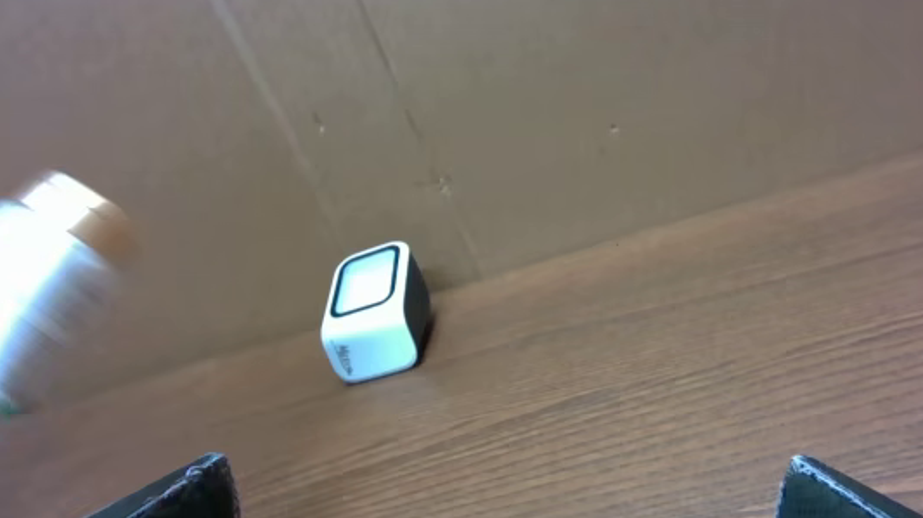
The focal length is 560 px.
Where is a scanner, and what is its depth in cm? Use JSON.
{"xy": [376, 310], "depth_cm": 52.6}
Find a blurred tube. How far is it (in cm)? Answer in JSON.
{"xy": [33, 300], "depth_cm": 26.7}
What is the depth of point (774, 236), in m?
0.508
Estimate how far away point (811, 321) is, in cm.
39.1
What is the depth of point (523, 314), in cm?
55.2
